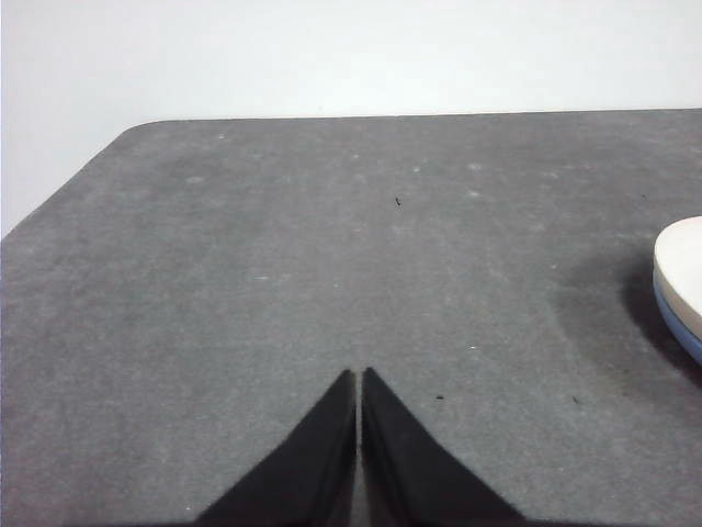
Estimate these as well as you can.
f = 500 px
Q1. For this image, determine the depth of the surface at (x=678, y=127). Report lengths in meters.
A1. 0.648 m

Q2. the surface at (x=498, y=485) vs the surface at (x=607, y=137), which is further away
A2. the surface at (x=607, y=137)

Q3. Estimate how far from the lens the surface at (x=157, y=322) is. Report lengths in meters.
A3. 0.327 m

